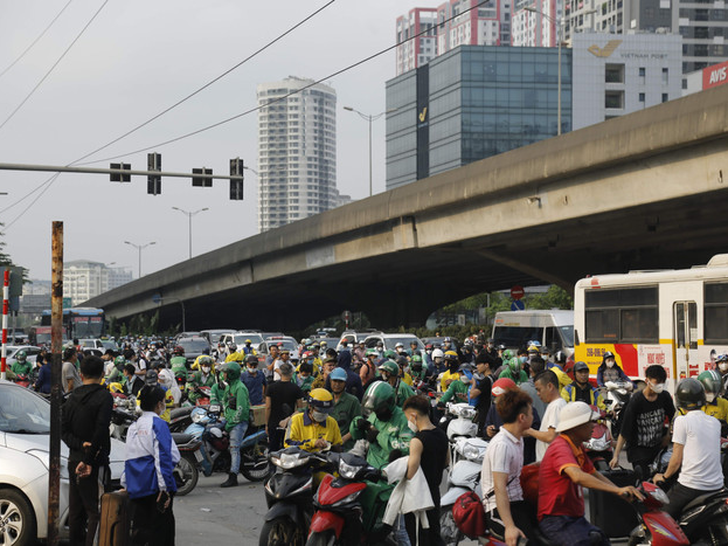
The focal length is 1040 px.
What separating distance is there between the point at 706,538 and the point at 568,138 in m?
24.9

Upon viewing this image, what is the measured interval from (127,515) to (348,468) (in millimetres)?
1695

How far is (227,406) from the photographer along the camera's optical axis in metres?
14.2

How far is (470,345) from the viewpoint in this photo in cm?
3346

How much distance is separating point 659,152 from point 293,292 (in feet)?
152

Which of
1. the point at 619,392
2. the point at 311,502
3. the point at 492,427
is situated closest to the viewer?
the point at 311,502

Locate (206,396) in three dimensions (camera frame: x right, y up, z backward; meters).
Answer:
(-2.65, -2.08, -17.39)

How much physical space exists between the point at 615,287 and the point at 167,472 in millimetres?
17697

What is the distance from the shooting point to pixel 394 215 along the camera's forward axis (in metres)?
42.1

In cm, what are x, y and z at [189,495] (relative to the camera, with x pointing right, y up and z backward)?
(-228, -291, -1354)

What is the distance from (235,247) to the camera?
193 ft

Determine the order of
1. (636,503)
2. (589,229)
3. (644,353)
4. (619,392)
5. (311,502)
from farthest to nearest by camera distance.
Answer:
(589,229)
(644,353)
(619,392)
(311,502)
(636,503)

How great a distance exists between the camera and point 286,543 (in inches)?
307

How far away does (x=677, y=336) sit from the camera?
21643 millimetres

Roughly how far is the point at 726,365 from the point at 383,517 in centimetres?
1203

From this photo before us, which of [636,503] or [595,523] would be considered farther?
[595,523]

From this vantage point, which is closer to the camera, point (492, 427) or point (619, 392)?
point (492, 427)

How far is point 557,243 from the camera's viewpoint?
41.4 m

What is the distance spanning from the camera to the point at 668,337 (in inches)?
859

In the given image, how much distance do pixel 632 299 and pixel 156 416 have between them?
17104 millimetres

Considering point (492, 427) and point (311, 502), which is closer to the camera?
point (311, 502)

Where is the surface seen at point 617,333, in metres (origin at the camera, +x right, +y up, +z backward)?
(5.77, -1.38, -23.59)

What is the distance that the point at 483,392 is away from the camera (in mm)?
13039
